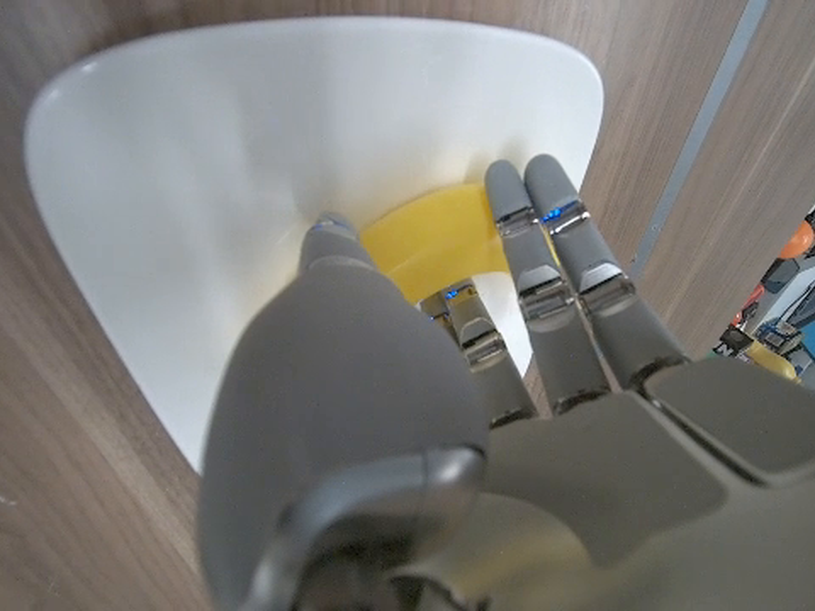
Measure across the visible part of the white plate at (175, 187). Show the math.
True span ≈ 16.1 cm
Opposite edges: (87, 299), (508, 31)
Span in pixels = √((508 - 87)² + (299 - 31)²) = 499 px
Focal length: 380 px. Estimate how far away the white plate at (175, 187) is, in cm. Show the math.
Depth = focal length · true span / span in pixels = 380 · 16.1 / 499 = 12.3 cm
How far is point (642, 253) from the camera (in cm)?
29.8
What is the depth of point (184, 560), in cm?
25.0
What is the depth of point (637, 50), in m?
0.186
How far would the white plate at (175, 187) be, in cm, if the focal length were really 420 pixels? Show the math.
Depth = focal length · true span / span in pixels = 420 · 16.1 / 499 = 13.6 cm
